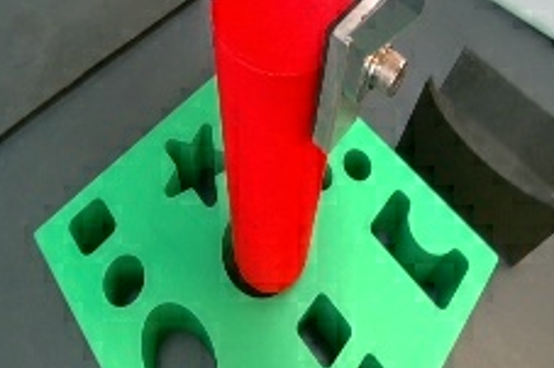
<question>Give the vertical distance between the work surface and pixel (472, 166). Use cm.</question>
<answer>Pixel (472, 166) is 4.5 cm above the work surface.</answer>
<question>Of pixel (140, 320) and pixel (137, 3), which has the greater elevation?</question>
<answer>The one that's higher is pixel (140, 320).</answer>
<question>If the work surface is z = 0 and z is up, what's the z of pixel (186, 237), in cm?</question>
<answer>Pixel (186, 237) is 4.9 cm above the work surface.</answer>
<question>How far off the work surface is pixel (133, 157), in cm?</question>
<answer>Relative to the work surface, the height of pixel (133, 157) is 5.1 cm.</answer>
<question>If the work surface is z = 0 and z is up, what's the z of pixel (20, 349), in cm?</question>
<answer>Measured up from the work surface, pixel (20, 349) is at 0.0 cm.</answer>
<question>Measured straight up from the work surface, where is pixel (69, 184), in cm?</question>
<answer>Relative to the work surface, the height of pixel (69, 184) is 0.0 cm.</answer>
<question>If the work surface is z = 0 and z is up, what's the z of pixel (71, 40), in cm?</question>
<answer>Measured up from the work surface, pixel (71, 40) is at 2.5 cm.</answer>
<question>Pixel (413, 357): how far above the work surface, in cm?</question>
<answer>Pixel (413, 357) is 4.7 cm above the work surface.</answer>
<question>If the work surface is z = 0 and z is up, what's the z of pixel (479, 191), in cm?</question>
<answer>Pixel (479, 191) is 3.3 cm above the work surface.</answer>
